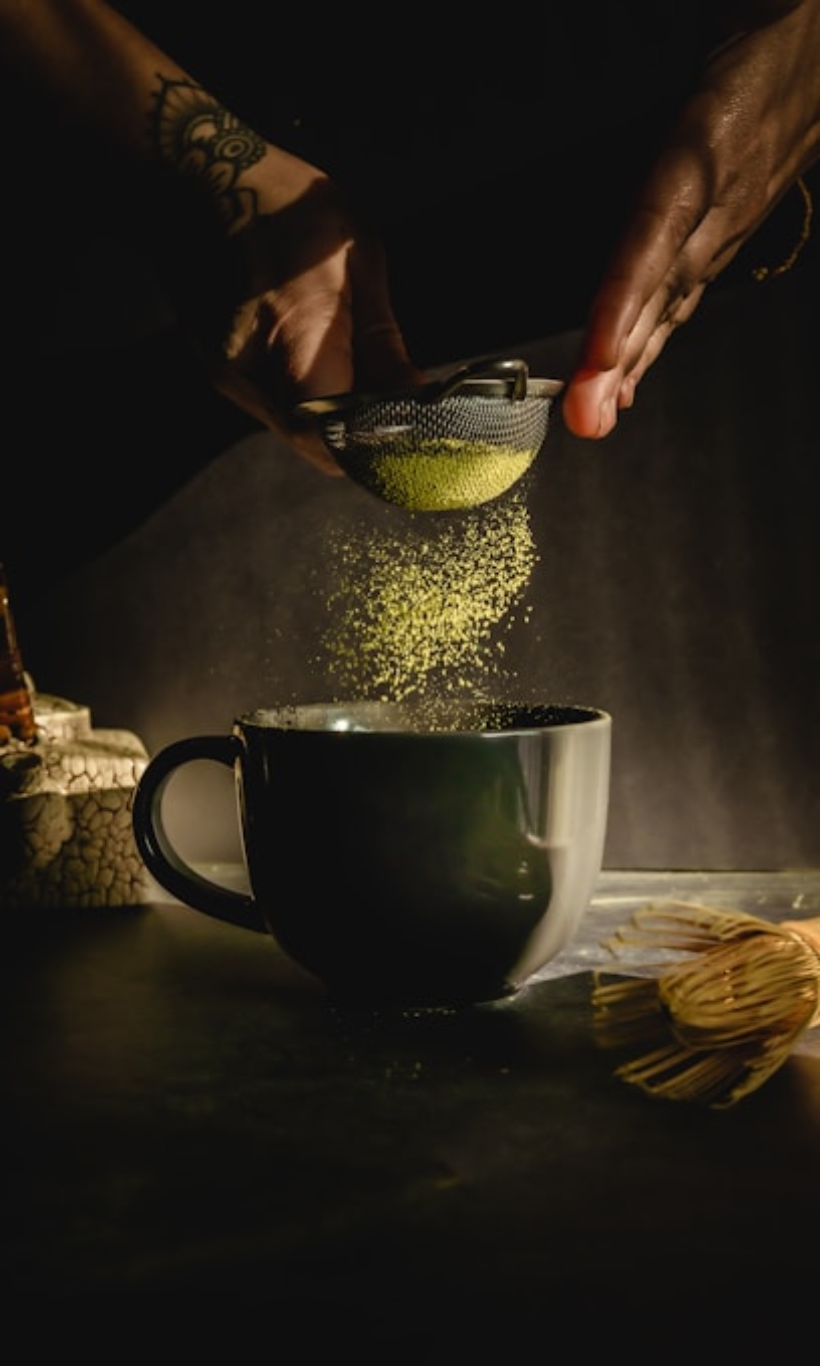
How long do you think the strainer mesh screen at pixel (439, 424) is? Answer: 70 millimeters.
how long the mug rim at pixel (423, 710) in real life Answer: 111 millimeters.
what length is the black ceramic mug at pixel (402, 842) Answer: 120 millimeters.
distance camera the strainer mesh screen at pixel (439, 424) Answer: 580 millimeters.
